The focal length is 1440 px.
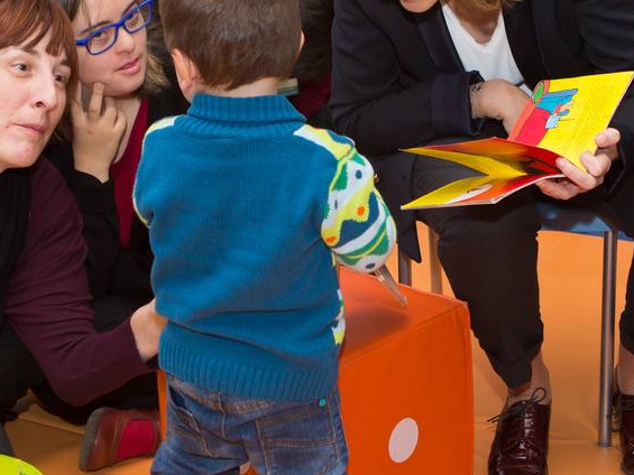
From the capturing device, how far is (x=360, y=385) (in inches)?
73.9

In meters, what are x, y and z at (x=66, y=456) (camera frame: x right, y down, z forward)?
(-0.40, 0.35, 2.30)

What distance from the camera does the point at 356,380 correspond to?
187 cm

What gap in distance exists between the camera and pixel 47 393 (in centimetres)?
237

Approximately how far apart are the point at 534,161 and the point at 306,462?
552 mm

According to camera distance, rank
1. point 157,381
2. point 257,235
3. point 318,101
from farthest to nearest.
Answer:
point 318,101 > point 157,381 > point 257,235

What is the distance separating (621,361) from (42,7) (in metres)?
1.06

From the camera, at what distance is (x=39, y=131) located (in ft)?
6.38

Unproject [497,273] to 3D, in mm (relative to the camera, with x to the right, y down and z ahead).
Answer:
(266, 54, 2111)

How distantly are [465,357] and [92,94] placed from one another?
70cm

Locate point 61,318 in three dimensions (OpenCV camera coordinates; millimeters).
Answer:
(-383, 122, 2154)

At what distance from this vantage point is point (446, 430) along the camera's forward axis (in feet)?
6.70

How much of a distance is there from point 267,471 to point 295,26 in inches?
21.4

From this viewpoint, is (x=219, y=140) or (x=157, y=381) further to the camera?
(x=157, y=381)

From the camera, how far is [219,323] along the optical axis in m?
1.71

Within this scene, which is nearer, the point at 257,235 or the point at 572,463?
the point at 257,235

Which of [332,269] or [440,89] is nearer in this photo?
[332,269]

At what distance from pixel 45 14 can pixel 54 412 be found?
2.49ft

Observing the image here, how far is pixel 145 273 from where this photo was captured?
234cm

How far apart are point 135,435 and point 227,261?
0.66 metres

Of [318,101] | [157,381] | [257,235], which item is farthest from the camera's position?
[318,101]

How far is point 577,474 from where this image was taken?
2.20 meters

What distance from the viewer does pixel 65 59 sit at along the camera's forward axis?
198cm
